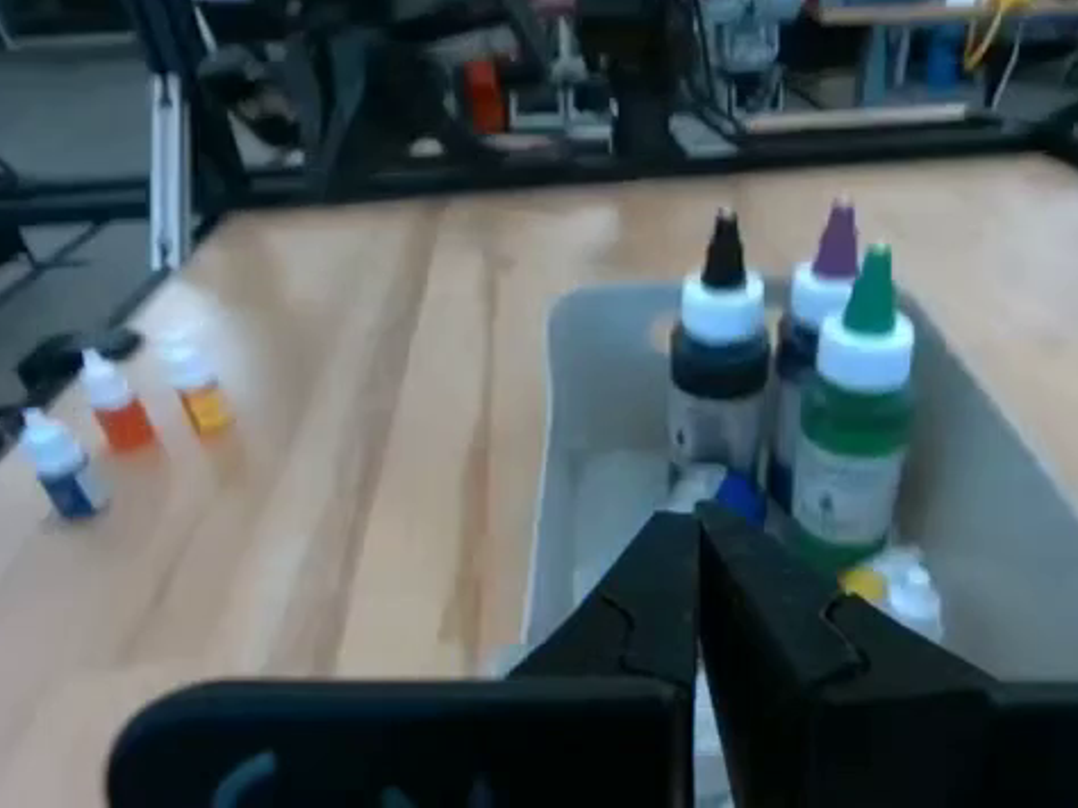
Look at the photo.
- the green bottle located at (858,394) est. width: 0.03 meters.
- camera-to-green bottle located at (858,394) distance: 0.21 meters.
